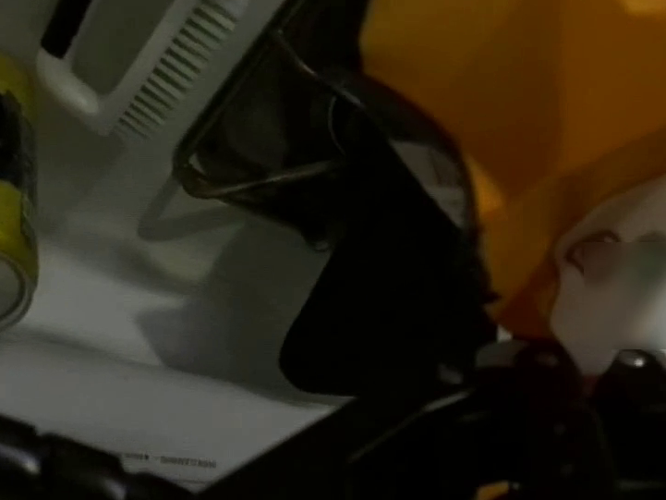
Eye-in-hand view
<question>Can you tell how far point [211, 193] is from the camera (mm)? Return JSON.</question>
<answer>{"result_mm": 430}</answer>
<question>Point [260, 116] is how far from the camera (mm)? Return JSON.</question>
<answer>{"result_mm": 412}</answer>
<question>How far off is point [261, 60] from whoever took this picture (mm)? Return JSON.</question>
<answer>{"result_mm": 387}</answer>
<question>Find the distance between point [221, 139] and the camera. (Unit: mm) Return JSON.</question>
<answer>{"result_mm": 418}</answer>
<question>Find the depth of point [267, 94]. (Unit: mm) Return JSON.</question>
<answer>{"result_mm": 403}</answer>
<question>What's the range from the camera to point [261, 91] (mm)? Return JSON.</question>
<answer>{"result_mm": 401}</answer>
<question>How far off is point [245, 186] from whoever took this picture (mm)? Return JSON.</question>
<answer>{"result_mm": 430}</answer>
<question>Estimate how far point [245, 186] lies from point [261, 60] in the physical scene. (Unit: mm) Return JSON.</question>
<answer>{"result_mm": 80}</answer>
